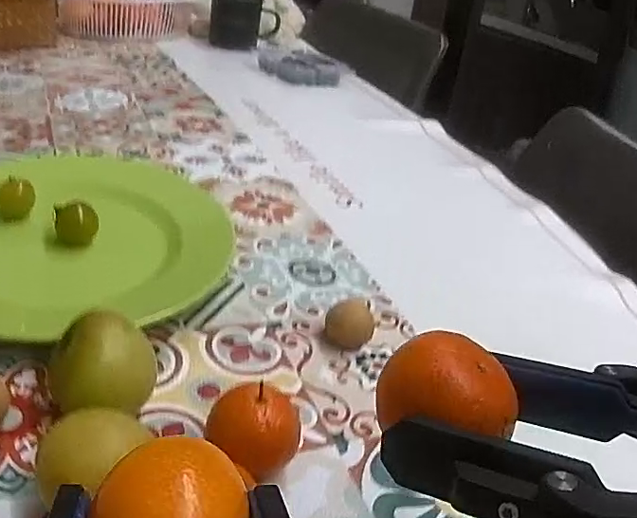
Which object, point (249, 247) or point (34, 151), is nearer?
point (249, 247)

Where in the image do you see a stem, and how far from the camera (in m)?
(261, 392), 0.235 m

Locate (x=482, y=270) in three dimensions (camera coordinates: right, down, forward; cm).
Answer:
(13.2, 0.6, 45.6)

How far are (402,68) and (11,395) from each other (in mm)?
792

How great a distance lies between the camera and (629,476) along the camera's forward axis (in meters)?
0.304

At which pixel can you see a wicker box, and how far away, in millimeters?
[9, 13], 757 millimeters

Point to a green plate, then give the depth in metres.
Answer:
[136,277], 0.333 metres

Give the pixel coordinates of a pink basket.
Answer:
(122, 8)

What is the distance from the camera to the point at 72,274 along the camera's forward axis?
12.77 inches

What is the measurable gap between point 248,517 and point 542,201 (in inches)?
24.10

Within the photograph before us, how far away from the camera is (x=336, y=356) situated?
0.325m

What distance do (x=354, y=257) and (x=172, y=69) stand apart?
48.7 centimetres

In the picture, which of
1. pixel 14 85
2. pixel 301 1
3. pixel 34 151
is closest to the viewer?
pixel 34 151

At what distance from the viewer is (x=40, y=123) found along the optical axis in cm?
53.1

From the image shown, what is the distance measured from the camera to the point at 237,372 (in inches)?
11.56

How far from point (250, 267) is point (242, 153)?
0.643 feet

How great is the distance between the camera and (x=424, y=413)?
14.0 centimetres

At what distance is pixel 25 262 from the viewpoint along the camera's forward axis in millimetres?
323

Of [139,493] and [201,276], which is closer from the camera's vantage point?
[139,493]

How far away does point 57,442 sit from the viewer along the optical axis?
7.13 inches

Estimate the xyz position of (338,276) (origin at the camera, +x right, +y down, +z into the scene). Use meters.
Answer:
(0.014, 0.012, 0.395)
